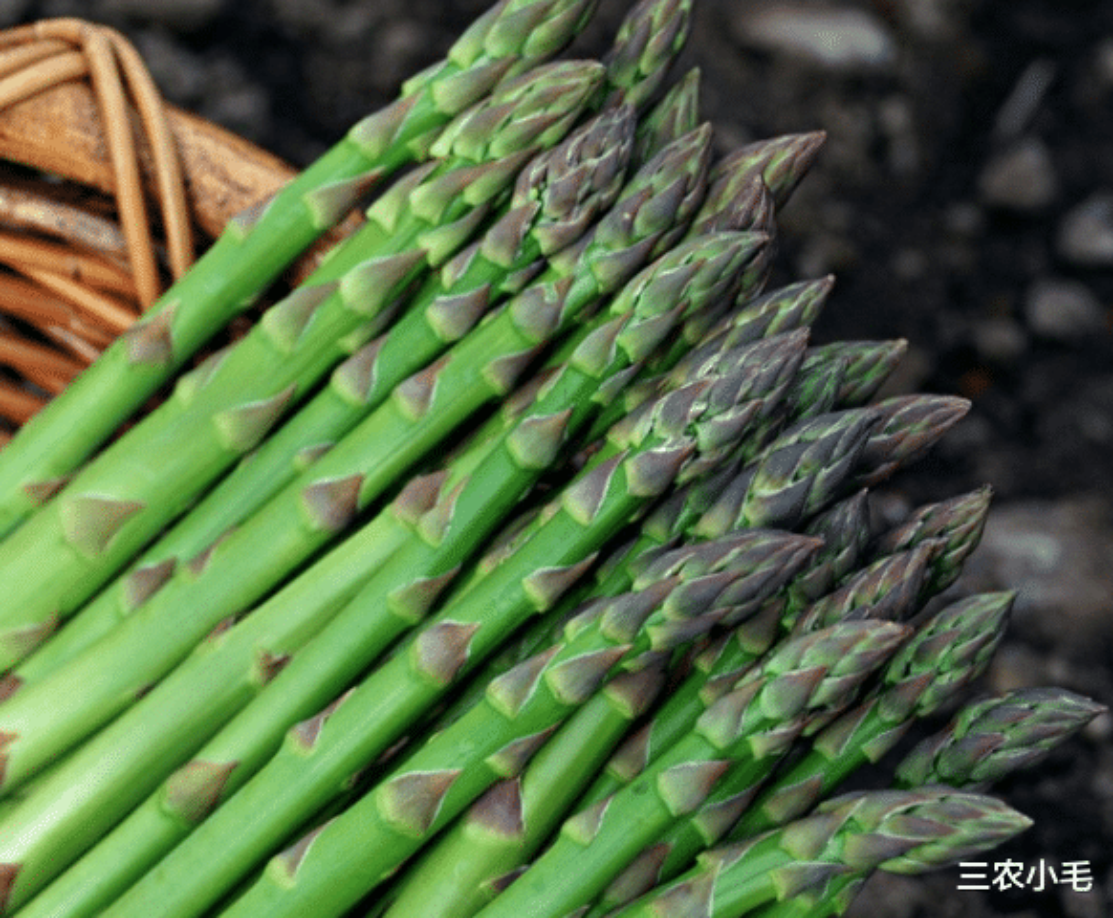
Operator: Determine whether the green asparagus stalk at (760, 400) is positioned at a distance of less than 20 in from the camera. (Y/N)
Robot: Y
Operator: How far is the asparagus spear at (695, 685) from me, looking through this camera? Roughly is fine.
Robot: approximately 15 in
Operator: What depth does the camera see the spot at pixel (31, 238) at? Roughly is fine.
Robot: approximately 18 in
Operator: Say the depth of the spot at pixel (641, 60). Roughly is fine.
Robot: approximately 17 in
